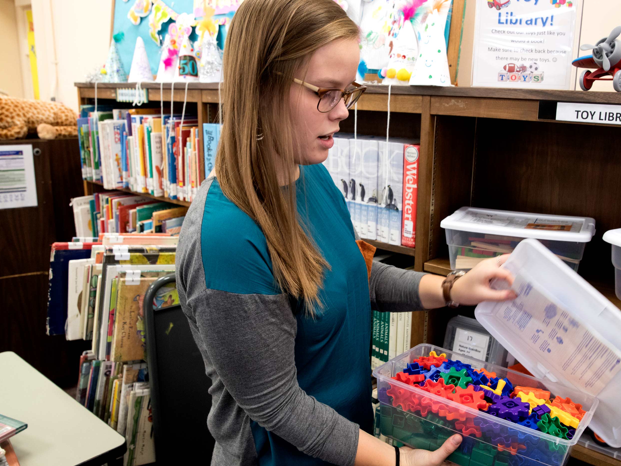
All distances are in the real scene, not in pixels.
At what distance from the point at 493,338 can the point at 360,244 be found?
20.4 inches

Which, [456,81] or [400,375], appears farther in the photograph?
[456,81]

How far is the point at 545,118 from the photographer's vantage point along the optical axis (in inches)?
43.6

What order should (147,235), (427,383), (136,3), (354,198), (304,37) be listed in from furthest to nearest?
(136,3) → (147,235) → (354,198) → (427,383) → (304,37)

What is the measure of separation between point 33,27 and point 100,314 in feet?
11.3

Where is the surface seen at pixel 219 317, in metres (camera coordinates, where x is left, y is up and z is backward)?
(0.14, -0.13, -0.84)

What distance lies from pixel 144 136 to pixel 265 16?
1742 mm

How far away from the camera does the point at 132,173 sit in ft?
8.75

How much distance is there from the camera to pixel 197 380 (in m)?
1.72

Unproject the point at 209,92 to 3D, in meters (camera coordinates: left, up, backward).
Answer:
(0.36, 0.51, -2.07)

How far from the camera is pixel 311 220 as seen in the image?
3.37ft

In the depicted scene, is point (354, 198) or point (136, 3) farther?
point (136, 3)

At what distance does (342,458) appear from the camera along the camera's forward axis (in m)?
0.93

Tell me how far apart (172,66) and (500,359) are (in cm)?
201

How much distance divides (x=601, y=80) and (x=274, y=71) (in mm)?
844

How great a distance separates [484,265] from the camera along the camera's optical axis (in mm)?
1125

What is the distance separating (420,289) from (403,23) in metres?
0.87

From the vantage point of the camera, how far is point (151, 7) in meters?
2.84

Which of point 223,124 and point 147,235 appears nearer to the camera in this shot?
point 223,124

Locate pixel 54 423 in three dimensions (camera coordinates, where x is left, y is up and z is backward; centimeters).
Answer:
(66, -50, -148)

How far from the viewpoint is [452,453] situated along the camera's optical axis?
1008 mm

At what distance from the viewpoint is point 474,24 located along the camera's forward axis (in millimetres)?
1443

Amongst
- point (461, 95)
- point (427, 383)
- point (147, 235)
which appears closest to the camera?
point (427, 383)
